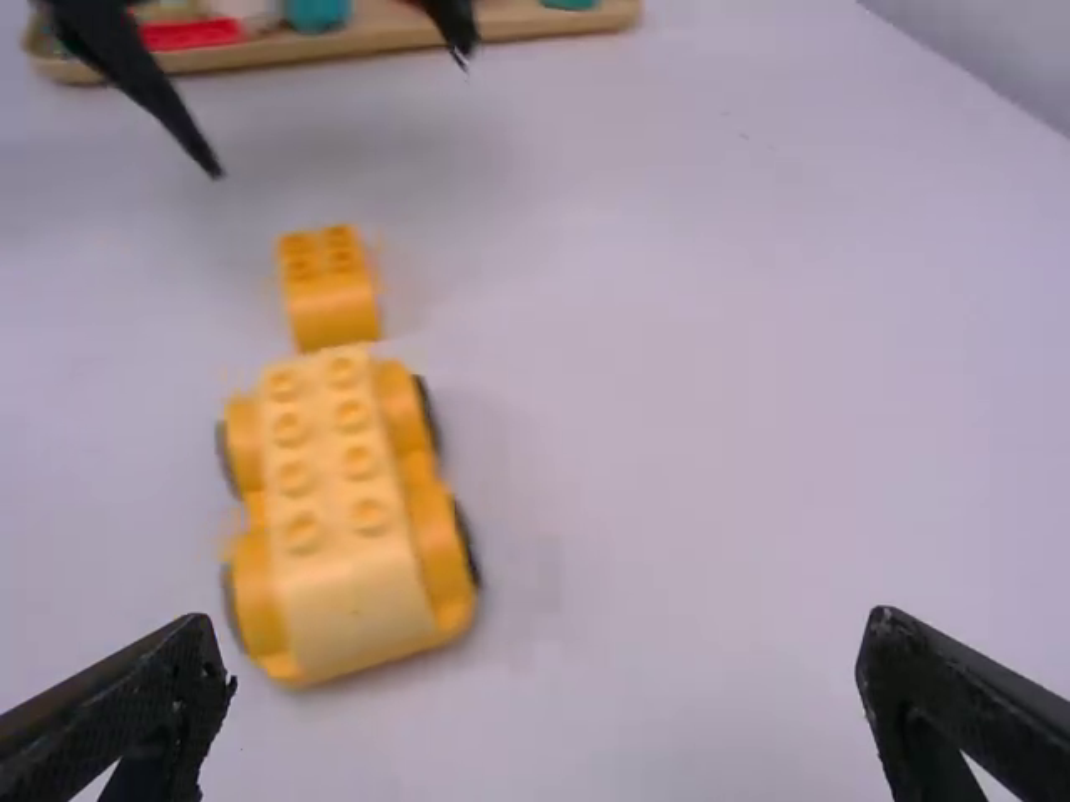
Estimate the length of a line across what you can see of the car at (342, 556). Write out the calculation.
Real span ~ 8.7 cm
Endpoints: (283, 363), (376, 665)
Span in pixels = sqrt((376 - 283)**2 + (665 - 363)**2) = 316 px
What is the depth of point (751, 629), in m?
0.183
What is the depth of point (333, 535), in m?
0.155
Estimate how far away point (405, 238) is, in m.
0.290
